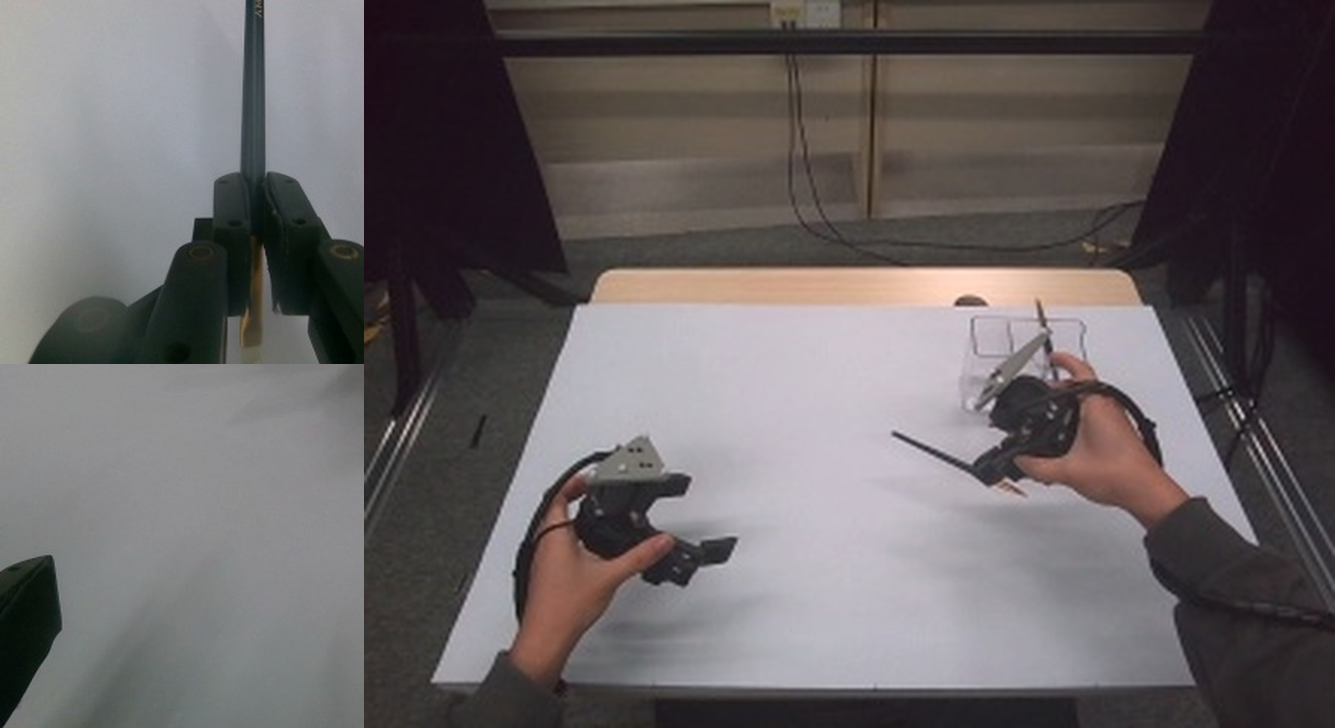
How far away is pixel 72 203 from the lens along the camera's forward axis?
0.182m

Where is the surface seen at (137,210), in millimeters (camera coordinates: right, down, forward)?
(-22, 14, 174)

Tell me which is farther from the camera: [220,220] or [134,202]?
[134,202]

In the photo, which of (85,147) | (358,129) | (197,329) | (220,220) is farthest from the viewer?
(85,147)

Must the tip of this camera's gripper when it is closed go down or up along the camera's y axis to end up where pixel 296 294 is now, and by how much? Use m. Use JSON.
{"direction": "down", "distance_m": 0.021}

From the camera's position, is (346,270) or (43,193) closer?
(346,270)

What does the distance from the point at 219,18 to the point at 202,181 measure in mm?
89

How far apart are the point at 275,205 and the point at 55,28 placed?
0.570ft

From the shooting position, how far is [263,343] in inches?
6.02

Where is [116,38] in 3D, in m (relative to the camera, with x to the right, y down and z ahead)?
(-0.036, -0.079, 0.188)

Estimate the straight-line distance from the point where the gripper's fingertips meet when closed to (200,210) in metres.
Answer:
0.059

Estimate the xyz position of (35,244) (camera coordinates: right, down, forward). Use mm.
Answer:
(-75, 33, 183)

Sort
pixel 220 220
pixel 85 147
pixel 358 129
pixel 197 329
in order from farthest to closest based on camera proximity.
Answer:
pixel 85 147, pixel 358 129, pixel 220 220, pixel 197 329

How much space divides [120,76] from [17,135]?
6.5cm

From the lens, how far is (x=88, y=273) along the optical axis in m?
0.175

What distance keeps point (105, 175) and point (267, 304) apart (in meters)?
0.105

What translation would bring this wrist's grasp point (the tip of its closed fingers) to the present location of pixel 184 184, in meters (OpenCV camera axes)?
(-0.022, -0.005, 0.060)

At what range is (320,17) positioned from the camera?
0.166m

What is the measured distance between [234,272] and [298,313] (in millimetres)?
19

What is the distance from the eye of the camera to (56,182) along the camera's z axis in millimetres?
185

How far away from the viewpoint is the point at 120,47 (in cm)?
18.7

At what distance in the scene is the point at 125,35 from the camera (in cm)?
18.7

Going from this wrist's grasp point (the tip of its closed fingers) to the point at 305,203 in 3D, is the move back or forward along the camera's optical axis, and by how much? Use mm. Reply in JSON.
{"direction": "back", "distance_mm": 29}

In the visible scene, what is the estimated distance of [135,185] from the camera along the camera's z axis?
17.6cm

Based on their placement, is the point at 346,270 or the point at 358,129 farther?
the point at 358,129

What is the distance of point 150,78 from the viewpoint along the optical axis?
0.181 meters

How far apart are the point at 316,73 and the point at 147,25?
0.095 metres
